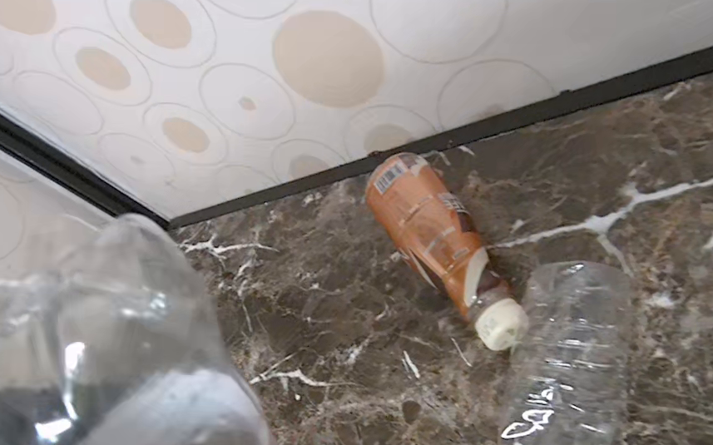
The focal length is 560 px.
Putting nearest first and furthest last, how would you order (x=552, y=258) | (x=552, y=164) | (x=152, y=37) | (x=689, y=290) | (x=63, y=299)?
(x=63, y=299)
(x=689, y=290)
(x=552, y=258)
(x=552, y=164)
(x=152, y=37)

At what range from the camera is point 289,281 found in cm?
57.1

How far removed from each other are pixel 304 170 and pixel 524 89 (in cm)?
26.2

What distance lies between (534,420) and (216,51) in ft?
1.374

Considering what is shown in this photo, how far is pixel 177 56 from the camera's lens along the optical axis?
22.08 inches

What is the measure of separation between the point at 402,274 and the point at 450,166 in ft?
0.324

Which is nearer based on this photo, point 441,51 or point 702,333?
point 702,333

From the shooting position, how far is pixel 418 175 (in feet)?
1.460

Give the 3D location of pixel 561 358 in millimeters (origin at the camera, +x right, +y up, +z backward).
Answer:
(114, -74, -322)

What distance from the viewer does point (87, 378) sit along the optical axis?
0.115 meters

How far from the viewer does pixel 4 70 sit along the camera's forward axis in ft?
2.052

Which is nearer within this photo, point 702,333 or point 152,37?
point 702,333

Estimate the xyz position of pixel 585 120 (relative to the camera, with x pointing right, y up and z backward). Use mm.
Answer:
(166, 66, -450)

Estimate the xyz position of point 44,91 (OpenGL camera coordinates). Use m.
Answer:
(-0.367, 0.142, -0.645)

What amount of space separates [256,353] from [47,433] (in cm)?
44.4

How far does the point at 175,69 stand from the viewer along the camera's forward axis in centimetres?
57.6

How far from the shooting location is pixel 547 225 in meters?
0.424

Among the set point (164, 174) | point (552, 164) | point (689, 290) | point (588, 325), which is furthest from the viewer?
point (164, 174)

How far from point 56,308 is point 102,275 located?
0.47 inches

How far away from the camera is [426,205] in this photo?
0.424 meters

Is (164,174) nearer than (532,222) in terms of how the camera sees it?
No

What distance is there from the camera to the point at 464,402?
1.284 feet

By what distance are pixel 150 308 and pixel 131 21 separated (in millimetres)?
484
